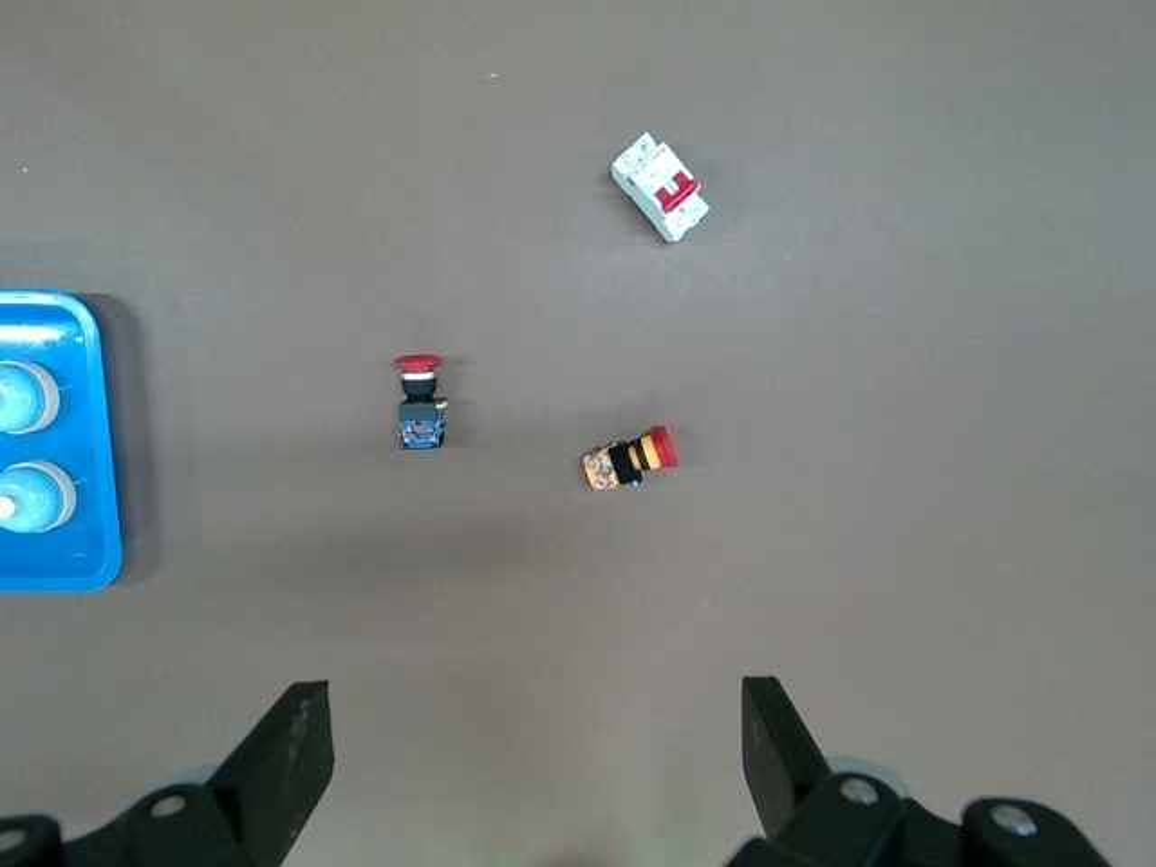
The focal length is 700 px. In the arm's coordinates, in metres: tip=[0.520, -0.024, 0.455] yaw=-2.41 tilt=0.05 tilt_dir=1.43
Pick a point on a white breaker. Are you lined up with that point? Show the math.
White breaker: pixel (647, 170)
Where the gripper would land: (583, 428)
Offset right in the image: about 0.053 m
Offset up in the image: about 0.204 m
Image right, in the arm's axes = (cos(yaw), sin(yaw)) = (cos(-2.41), sin(-2.41)) = (-0.744, -0.668)
Image up, in the arm's axes = (-sin(yaw), cos(yaw)) = (0.668, -0.744)
Move = offset right * image right + offset up * image up = 0.053 * (-0.744, -0.668) + 0.204 * (0.668, -0.744) = (0.097, -0.187) m
Goal = tip + move = (0.520, -0.024) + (0.097, -0.187) = (0.617, -0.211) m
Distance to move = sqrt(0.097^2 + (-0.187)^2) = 0.211 m
Lined up (within 0.02 m)? 0.211 >= 0.02, so no
